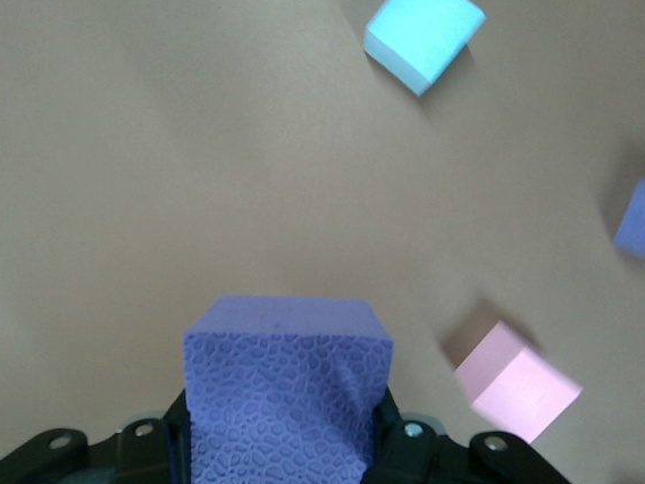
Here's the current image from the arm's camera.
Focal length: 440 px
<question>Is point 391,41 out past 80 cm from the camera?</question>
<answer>No</answer>
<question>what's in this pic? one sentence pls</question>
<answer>A black gripper holds a textured blue-purple block above a plain beige-grey surface, with light blue, pink and blue blocks lying around.</answer>
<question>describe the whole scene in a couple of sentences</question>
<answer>The camera looks at a plain beige-grey surface with a few coloured blocks on it: a light blue one at the top, a pink one at the lower right and a blue one cut off by the right edge. At the bottom, black gripper fingers hold a blue-purple block with a pebbled texture on its near face.</answer>
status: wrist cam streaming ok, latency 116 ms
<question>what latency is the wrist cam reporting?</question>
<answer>116 ms</answer>
